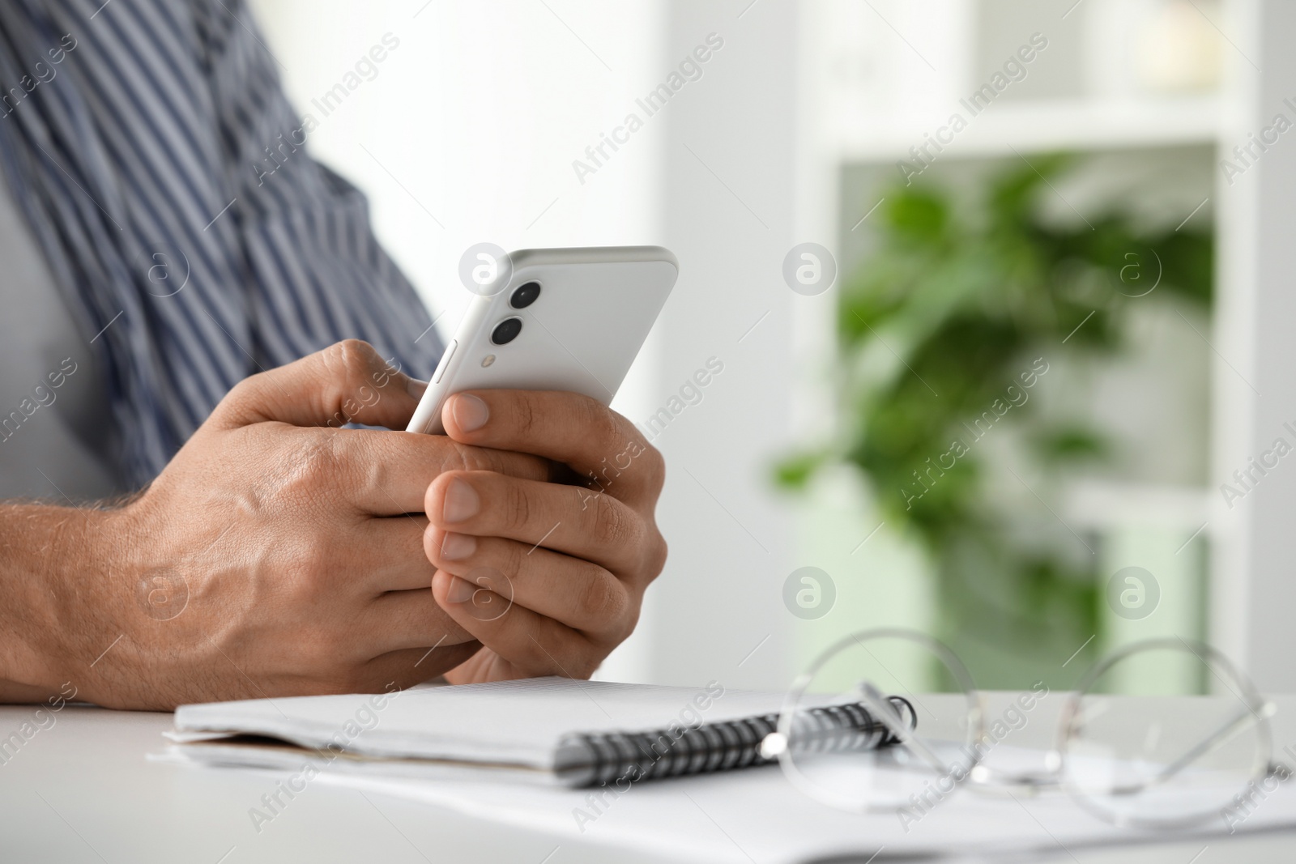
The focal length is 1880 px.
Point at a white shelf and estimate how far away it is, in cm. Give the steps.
Pixel: (1029, 127)
Edges: (823, 138), (1220, 119)
Span in the image = sqrt((1220 - 823)^2 + (138 - 119)^2) = 397 px
Actual span ≈ 33.7 cm
Distance = focal length * actual span / span in the image = 1880 * 33.7 / 397 = 159.6 cm
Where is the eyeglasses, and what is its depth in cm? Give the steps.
Pixel: (972, 738)
Edges: (778, 727), (1272, 742)
Span in the image = sqrt((1272 - 778)^2 + (742 - 727)^2) = 494 px
Actual span ≈ 12.9 cm
Distance = focal length * actual span / span in the image = 1880 * 12.9 / 494 = 49.1 cm
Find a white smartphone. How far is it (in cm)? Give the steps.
Pixel: (555, 324)
Edges: (407, 427), (677, 261)
Span in the image = sqrt((677 - 407)^2 + (427 - 261)^2) = 317 px
Actual span ≈ 10.7 cm
Distance = focal length * actual span / span in the image = 1880 * 10.7 / 317 = 63.5 cm
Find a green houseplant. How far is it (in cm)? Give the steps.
Pixel: (976, 376)
Edges: (980, 679), (1011, 166)
Span in the image = sqrt((1011 - 980)^2 + (679 - 166)^2) = 514 px
Actual span ≈ 44.8 cm
Distance = focal length * actual span / span in the image = 1880 * 44.8 / 514 = 163.9 cm
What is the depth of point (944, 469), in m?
1.62
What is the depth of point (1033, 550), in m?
1.63
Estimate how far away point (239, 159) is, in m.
1.01
